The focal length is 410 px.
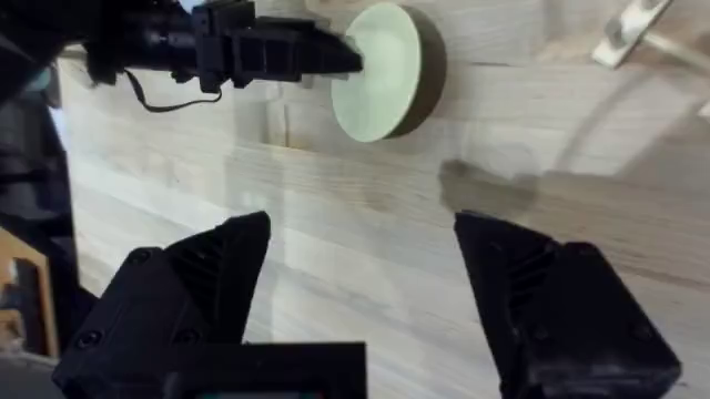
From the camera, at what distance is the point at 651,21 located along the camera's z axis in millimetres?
240

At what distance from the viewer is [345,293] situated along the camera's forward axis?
1.403ft

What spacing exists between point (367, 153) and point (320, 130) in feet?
0.204

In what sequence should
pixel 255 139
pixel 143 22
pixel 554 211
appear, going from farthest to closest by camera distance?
pixel 255 139
pixel 143 22
pixel 554 211

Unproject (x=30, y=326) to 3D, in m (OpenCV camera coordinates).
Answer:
(-1.032, 0.417, 1.268)

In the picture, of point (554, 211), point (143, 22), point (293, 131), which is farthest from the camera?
point (293, 131)

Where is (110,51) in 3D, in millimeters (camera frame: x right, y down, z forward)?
(-206, -117, 334)

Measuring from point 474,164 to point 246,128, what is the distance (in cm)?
27.6

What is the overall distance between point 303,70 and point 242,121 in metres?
0.180

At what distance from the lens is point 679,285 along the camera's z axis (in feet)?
0.856

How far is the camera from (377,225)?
391mm

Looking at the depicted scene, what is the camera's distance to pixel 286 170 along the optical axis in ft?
1.473

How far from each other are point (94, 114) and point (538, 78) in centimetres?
70.7

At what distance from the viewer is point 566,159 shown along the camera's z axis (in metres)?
0.288

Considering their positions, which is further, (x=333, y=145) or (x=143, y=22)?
(x=333, y=145)

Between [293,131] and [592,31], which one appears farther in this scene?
[293,131]

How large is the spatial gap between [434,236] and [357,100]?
138 mm

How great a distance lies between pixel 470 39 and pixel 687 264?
0.698ft

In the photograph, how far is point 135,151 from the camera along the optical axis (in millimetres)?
632

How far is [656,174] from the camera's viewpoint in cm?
26.0

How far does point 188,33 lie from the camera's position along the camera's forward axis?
1.073 feet

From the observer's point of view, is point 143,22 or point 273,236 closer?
point 143,22

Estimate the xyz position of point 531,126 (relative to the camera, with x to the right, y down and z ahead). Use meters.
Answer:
(0.126, -0.049, 0.298)
